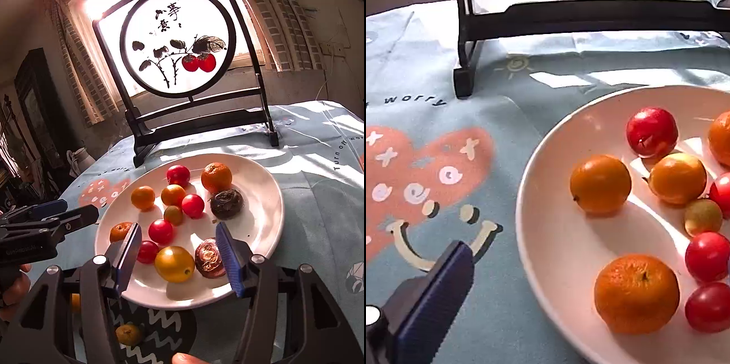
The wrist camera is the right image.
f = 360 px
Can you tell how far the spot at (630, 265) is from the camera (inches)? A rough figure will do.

Somewhere near 7 inches.

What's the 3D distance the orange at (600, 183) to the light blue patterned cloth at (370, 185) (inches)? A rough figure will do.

Best guess: 7 inches.

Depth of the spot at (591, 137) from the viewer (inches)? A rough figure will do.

Maybe 11 inches.

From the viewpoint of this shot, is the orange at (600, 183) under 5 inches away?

Nope

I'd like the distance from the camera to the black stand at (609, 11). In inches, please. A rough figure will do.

Depth: 15 inches.

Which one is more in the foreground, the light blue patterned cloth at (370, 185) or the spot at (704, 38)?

The light blue patterned cloth at (370, 185) sits closer.

